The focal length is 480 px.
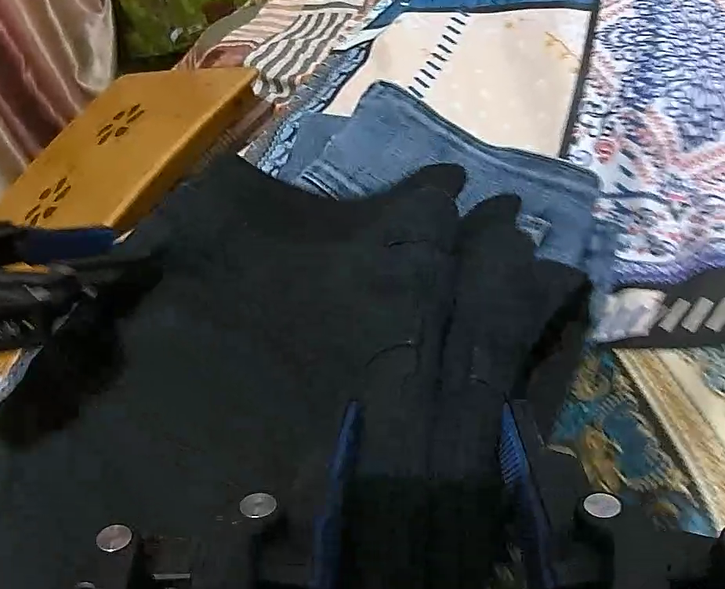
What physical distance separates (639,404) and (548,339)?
4.7 centimetres

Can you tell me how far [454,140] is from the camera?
0.789 feet

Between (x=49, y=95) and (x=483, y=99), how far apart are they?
1390 mm

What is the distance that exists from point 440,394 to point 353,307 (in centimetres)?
4.8

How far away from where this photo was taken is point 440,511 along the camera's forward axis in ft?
0.338

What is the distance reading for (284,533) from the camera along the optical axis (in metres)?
0.074

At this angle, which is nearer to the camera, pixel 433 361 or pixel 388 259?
pixel 433 361

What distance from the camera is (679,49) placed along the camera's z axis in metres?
0.226

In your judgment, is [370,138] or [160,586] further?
[370,138]

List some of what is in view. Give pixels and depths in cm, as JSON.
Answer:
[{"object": "jeans", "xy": [440, 154], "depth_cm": 23.9}, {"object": "black pants", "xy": [283, 311], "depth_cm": 17.5}]

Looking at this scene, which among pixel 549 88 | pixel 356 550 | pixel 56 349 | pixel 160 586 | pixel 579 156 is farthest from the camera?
pixel 549 88

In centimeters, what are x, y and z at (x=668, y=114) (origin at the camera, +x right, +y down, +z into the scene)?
(16.9, -10.4, 21.9)

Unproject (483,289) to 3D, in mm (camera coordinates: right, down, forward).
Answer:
(37, -1, 147)

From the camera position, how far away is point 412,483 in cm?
10.5

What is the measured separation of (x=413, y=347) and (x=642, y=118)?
0.663 ft

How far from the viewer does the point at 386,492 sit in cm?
10.4

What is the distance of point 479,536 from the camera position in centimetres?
10.1

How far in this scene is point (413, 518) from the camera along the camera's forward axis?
0.099m
